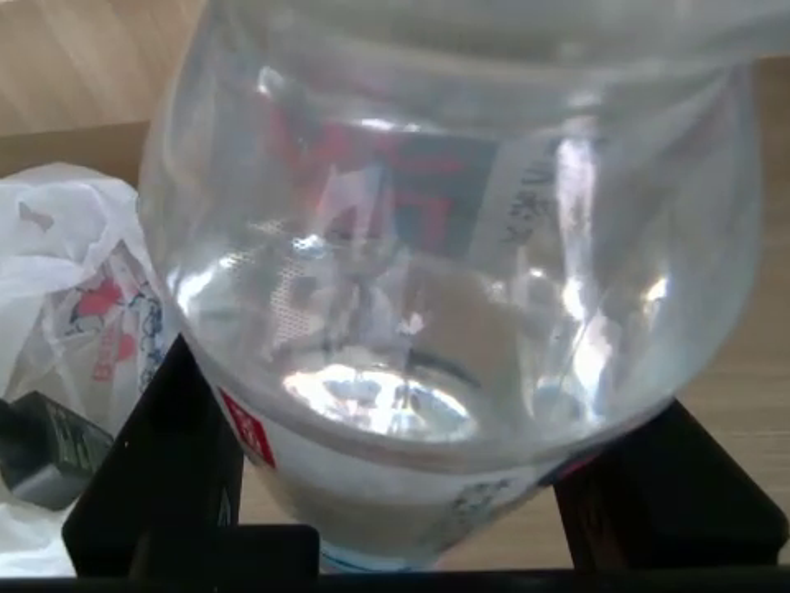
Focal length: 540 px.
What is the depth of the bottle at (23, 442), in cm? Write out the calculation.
Real span ≈ 5.4 cm
Edges: (3, 477), (48, 399)
Span in the image = √((48 − 3)² + (477 − 399)²) = 90 px
Depth = focal length × real span / span in the image = 540 × 5.4 / 90 = 32.4 cm
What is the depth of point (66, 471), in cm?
33.3
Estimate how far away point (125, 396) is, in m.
0.444
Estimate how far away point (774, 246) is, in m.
0.433
